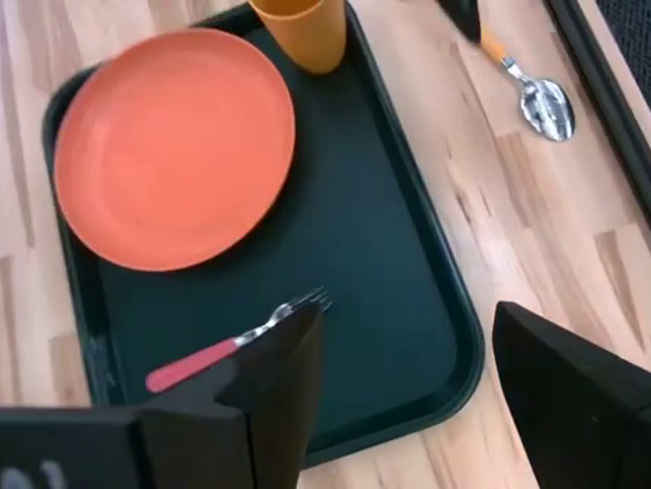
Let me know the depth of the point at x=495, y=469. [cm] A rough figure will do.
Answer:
34 centimetres
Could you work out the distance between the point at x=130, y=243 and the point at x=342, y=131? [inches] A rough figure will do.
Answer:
9 inches
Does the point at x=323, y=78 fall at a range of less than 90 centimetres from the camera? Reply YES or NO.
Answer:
YES
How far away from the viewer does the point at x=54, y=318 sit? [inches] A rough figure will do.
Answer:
18 inches
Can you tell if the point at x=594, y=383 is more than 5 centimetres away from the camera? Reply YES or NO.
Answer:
YES
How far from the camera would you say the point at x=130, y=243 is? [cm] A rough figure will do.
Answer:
43 centimetres
